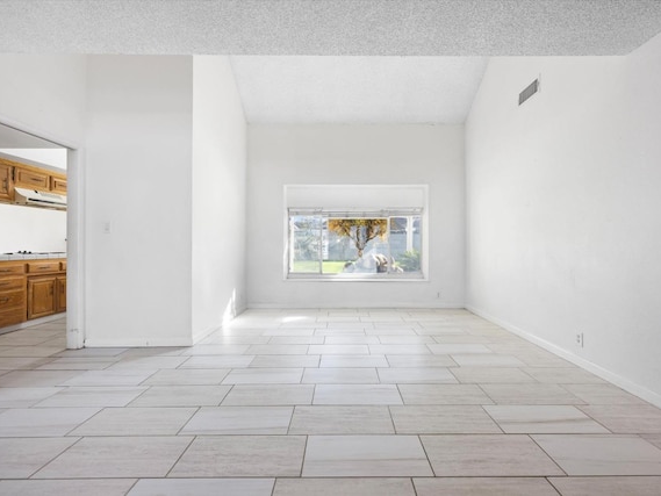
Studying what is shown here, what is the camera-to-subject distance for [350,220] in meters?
7.13

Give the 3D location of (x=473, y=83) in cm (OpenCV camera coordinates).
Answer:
(208, -239, 600)

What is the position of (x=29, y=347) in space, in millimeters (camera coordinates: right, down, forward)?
(-2973, 989, 4220)

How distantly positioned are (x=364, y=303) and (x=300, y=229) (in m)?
1.67

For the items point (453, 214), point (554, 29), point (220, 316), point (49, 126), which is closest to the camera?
point (554, 29)

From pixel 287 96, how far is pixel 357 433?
17.4 ft

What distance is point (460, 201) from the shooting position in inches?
266

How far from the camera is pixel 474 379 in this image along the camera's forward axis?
10.0 ft

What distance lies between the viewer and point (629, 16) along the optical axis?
2.31 meters

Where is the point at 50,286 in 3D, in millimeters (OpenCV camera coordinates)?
(-3815, 523, 5812)

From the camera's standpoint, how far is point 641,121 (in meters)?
2.64

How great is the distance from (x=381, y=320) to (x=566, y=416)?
11.1ft

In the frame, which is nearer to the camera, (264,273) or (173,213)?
(173,213)

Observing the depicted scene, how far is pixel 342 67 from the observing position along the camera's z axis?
5877 mm

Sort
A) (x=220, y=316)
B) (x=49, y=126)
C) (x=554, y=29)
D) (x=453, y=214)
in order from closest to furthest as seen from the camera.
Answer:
(x=554, y=29) → (x=49, y=126) → (x=220, y=316) → (x=453, y=214)

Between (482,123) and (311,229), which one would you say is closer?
(482,123)

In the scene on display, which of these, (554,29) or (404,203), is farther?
(404,203)

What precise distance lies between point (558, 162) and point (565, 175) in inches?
7.3

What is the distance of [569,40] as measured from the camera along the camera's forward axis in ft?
8.39

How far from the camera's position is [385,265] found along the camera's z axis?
7174 mm

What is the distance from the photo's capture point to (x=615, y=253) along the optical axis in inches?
115

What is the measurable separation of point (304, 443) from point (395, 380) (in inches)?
45.2

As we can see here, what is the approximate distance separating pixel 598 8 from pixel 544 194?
2.01m
